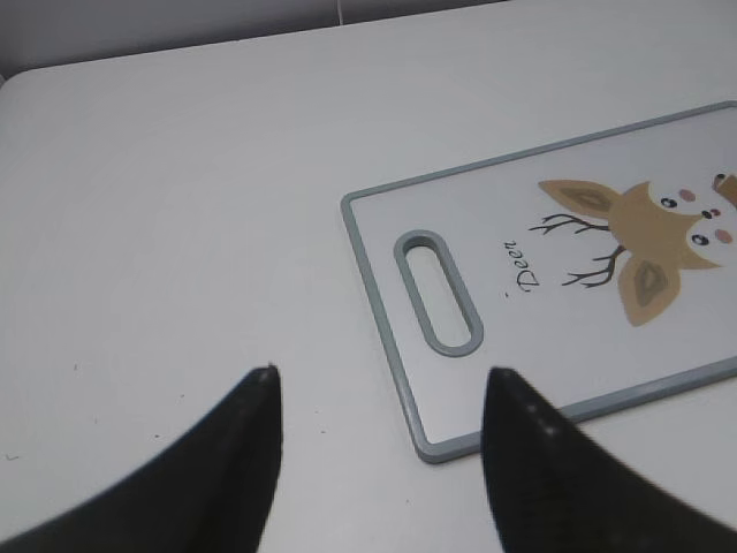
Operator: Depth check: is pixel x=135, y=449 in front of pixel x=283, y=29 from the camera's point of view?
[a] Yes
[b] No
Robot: a
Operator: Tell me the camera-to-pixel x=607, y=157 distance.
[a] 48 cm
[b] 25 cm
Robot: a
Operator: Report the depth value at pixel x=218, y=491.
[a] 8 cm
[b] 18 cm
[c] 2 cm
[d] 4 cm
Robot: a
